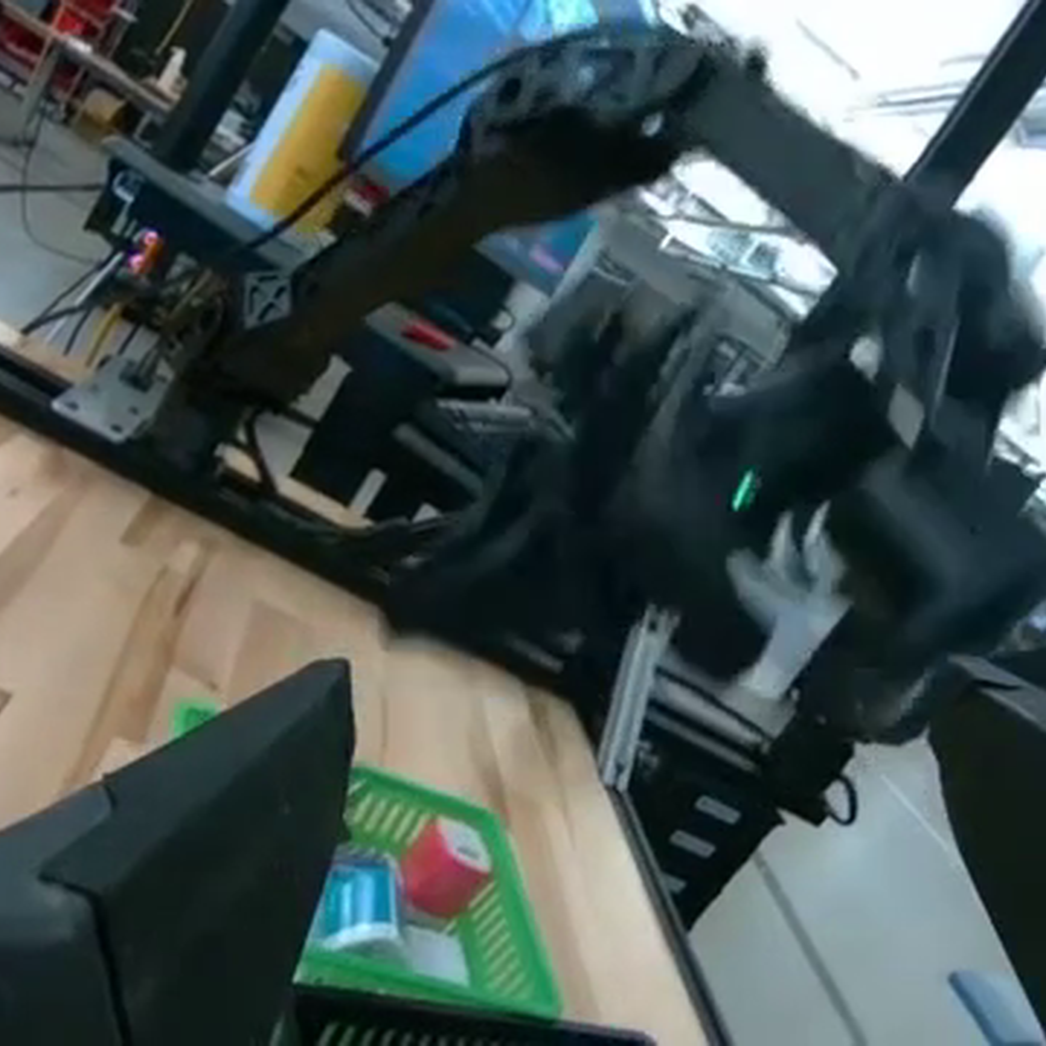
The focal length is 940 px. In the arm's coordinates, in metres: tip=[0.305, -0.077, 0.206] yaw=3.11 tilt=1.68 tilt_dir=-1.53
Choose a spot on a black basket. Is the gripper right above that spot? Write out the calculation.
Black basket: pixel (323, 1003)
Where the gripper would land: below the picture
Error right in the picture ≈ 0.018 m
Error up in the picture ≈ 0.138 m
Picture right, in the arm's axes = (cos(yaw), sin(yaw)) = (cos(3.11), sin(3.11)) = (-1.000, 0.032)
Picture up, in the arm's axes = (-sin(yaw), cos(yaw)) = (-0.032, -1.000)
Move = error right × picture right + error up × picture up = 0.018 × (-1.000, 0.032) + 0.138 × (-0.032, -1.000) = (-0.022, -0.137) m
Target = tip + move = (0.305, -0.077) + (-0.022, -0.137) = (0.283, -0.214) m
Distance to move = √((-0.022)² + (-0.137)²) = 0.139 m
Lined up (within 0.02 m)? 0.139 ≥ 0.02, so no
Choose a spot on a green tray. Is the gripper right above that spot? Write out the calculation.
Green tray: pixel (489, 948)
Where the gripper would land: below the picture
Error right in the picture ≈ 0.078 m
Error up in the picture ≈ 0.226 m
Picture right, in the arm's axes = (cos(yaw), sin(yaw)) = (cos(3.11), sin(3.11)) = (-1.000, 0.032)
Picture up, in the arm's axes = (-sin(yaw), cos(yaw)) = (-0.032, -1.000)
Move = error right × picture right + error up × picture up = 0.078 × (-1.000, 0.032) + 0.226 × (-0.032, -1.000) = (-0.085, -0.224) m
Target = tip + move = (0.305, -0.077) + (-0.085, -0.224) = (0.220, -0.301) m
Distance to move = √((-0.085)² + (-0.224)²) = 0.240 m
Lined up (within 0.02 m)? 0.240 ≥ 0.02, so no
